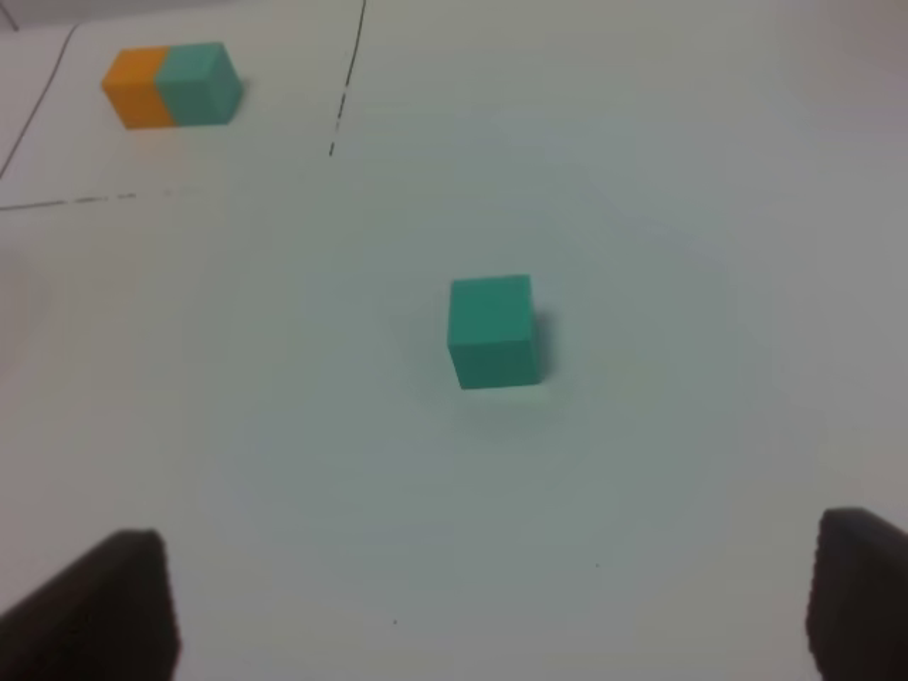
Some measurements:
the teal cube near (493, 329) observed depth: 0.40 m
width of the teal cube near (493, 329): 0.04 m
